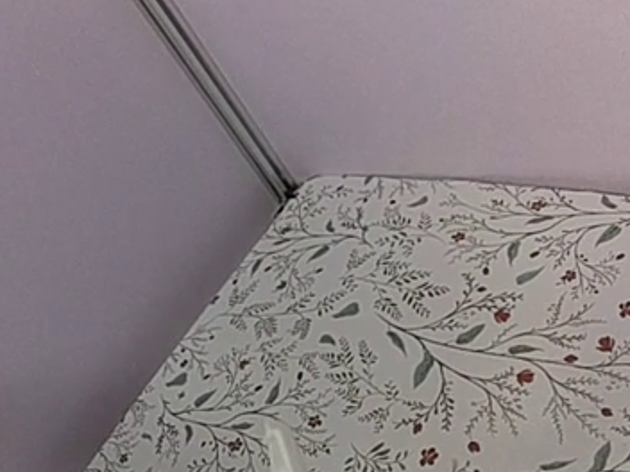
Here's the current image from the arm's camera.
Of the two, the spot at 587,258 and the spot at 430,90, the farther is the spot at 430,90.
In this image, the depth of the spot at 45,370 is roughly 68.7 cm.
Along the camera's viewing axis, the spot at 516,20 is 51.7 cm out.
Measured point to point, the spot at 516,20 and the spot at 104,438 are 69.6 cm apart.
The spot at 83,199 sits 71.6 cm from the camera.
